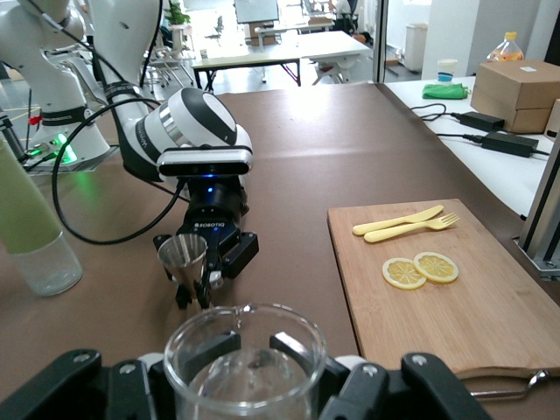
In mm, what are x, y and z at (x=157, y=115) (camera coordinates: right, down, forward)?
(-155, -120, 419)

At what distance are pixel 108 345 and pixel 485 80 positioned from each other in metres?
1.153

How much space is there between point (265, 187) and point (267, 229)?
159mm

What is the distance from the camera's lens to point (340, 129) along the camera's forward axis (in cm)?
101.5

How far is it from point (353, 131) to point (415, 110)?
27.9 cm

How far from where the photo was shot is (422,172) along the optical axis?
0.737 meters

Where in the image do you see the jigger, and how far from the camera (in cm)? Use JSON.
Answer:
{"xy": [185, 259], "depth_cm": 31.9}

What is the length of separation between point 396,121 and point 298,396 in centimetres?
105.4

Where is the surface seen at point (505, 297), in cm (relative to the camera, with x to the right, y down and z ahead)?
(27.3, 10.5, 41.1)

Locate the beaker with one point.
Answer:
(246, 359)

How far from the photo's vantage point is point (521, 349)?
35.0 cm

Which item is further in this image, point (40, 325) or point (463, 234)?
point (463, 234)

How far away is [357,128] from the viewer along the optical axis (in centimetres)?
101.0

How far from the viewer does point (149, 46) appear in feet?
1.703

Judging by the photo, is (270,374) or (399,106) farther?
(399,106)

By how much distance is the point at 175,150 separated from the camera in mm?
382

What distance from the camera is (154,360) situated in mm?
121

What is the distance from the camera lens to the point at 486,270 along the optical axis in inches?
17.75

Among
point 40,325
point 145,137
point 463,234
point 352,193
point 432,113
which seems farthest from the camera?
point 432,113
